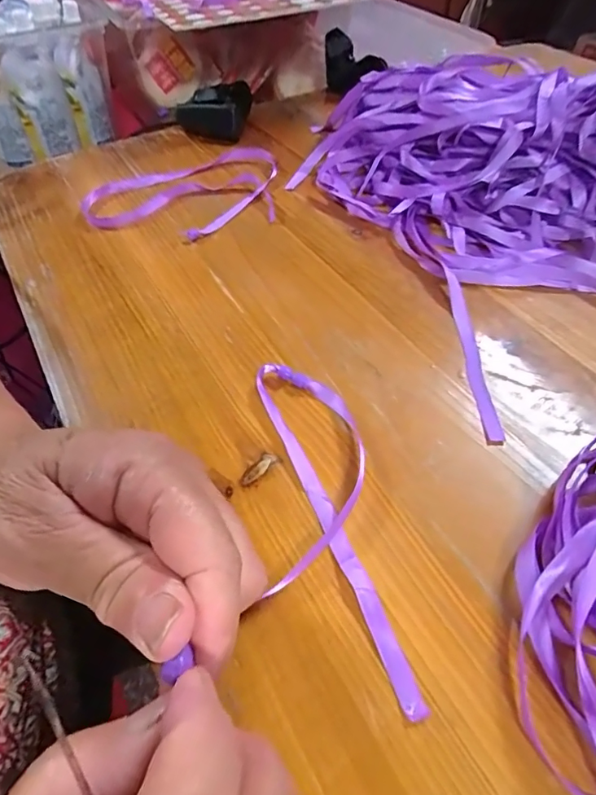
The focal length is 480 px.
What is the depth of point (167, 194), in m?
0.44
